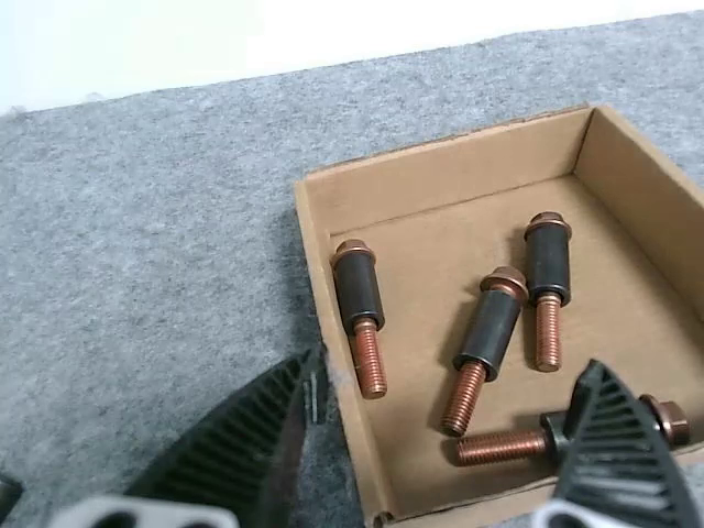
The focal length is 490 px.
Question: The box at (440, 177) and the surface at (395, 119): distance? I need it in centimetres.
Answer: Around 9.5 centimeters.

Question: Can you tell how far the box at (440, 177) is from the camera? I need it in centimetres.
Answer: Around 24.8 centimeters.

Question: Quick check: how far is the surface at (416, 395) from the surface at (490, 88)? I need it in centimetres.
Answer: Around 23.1 centimeters.

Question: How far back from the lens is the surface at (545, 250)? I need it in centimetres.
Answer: Around 21.6 centimeters.

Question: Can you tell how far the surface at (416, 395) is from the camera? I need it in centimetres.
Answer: Around 19.5 centimeters.

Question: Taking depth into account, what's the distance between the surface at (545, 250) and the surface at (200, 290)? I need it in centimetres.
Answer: Around 16.4 centimeters.

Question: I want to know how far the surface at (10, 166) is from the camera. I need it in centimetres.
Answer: Around 34.7 centimeters.

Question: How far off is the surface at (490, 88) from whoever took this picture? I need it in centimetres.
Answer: Around 33.7 centimeters.

